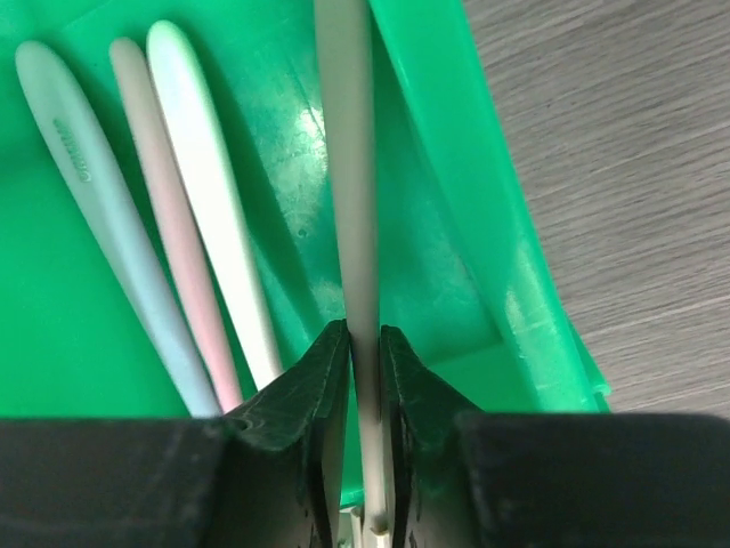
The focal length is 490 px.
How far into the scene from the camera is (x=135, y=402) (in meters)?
0.131

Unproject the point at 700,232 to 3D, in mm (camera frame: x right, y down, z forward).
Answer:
(104, -13, 150)

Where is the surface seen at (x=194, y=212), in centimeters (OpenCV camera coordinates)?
(-4.6, -1.6, 13.4)

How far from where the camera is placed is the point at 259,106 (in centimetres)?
13.9

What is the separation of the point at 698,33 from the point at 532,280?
0.100 meters

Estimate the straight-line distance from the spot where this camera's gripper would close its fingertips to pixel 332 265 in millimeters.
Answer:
26

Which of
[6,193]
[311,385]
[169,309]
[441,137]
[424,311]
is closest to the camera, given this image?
[441,137]

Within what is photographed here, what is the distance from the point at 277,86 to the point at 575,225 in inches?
3.84

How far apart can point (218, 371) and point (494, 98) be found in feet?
0.365

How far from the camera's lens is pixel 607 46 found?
128mm

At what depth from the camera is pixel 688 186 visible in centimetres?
14.3

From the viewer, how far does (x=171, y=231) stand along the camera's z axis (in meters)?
0.135

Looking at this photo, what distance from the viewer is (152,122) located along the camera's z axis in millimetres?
130

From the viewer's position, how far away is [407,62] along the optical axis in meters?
0.064

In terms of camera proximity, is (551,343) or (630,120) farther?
(630,120)

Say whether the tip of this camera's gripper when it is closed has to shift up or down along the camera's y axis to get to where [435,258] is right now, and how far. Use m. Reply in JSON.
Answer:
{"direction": "up", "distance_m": 0.022}

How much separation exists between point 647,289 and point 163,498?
167 millimetres

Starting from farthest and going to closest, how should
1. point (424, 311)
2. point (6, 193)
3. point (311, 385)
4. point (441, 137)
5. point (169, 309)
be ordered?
point (424, 311), point (169, 309), point (6, 193), point (311, 385), point (441, 137)

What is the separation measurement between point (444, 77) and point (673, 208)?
0.117 metres

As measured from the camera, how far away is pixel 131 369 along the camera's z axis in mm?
133

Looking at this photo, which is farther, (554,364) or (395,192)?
(395,192)

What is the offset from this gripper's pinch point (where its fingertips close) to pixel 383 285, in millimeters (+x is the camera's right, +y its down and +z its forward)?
(7, -13, 16)

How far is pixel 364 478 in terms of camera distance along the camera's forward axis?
0.147 metres

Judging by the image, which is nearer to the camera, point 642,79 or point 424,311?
point 642,79

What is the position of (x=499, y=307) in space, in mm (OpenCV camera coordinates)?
(22, 6, 81)

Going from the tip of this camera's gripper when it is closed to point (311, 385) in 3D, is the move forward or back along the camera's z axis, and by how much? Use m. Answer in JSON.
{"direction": "back", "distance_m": 0.056}

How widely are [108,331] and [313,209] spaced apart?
0.067 m
